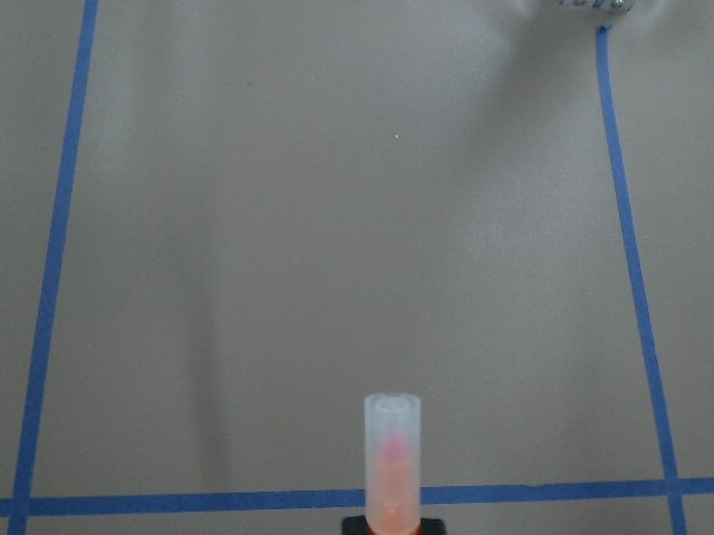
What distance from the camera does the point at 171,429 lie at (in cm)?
31.7

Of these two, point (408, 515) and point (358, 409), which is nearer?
point (408, 515)

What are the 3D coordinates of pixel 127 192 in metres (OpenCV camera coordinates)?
(-0.156, -0.053, 0.353)

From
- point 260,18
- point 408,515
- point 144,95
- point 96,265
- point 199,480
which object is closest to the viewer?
point 408,515

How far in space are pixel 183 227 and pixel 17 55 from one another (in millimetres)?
181

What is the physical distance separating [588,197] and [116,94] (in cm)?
35.3

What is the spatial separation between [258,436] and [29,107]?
278mm

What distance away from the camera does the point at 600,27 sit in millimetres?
426

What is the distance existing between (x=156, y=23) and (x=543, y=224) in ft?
1.065

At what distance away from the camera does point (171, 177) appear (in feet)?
1.177

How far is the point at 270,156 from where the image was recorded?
1.214 ft

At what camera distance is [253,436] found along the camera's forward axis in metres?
0.321

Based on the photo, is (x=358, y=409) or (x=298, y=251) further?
(x=298, y=251)

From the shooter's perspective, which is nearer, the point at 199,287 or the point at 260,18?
the point at 199,287

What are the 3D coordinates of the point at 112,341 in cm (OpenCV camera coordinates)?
(-15.5, 4.5, 32.7)

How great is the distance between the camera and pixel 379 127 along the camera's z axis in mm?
385

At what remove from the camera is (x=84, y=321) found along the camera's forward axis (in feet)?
1.078

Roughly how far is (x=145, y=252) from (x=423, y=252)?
18.8cm

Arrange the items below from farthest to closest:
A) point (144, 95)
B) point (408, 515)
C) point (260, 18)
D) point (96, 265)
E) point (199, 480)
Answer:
point (260, 18) > point (144, 95) > point (96, 265) > point (199, 480) > point (408, 515)

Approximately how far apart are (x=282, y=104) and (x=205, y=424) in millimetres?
230

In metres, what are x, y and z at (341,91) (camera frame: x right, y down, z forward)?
(-0.011, -0.134, 0.389)

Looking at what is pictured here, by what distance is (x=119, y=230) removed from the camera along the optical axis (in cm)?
34.6

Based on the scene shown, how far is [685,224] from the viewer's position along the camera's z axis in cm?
38.9
